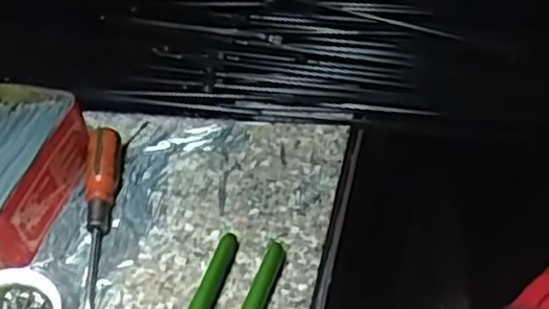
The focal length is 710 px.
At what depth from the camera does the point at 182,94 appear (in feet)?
1.782

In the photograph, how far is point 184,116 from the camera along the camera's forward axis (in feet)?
1.800

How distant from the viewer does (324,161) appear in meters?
0.500

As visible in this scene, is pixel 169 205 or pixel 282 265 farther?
pixel 169 205

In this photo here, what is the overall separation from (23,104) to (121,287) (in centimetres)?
16.8

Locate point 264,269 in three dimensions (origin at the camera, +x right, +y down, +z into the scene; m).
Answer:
(-0.006, 0.069, 0.425)

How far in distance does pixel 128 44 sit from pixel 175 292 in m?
0.238

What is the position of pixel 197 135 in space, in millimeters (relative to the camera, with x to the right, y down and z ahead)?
(-57, -14, 536)

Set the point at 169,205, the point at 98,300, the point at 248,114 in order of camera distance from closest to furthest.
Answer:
the point at 98,300 < the point at 169,205 < the point at 248,114

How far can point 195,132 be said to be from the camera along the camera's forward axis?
0.539 m

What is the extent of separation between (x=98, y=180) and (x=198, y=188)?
0.216ft

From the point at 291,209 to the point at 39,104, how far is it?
0.197 m

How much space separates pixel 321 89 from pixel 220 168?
0.337 ft

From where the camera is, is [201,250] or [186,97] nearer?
[201,250]

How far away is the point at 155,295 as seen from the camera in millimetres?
434

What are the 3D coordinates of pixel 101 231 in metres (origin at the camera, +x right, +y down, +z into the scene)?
(-0.111, 0.049, 0.467)

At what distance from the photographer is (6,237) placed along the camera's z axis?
1.447ft

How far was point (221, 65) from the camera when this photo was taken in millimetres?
561

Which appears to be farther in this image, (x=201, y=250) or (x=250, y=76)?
(x=250, y=76)

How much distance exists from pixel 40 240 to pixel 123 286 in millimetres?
71

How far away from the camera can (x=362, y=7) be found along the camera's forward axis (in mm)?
552

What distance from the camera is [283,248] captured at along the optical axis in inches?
17.65

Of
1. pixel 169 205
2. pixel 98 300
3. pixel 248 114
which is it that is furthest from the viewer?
pixel 248 114
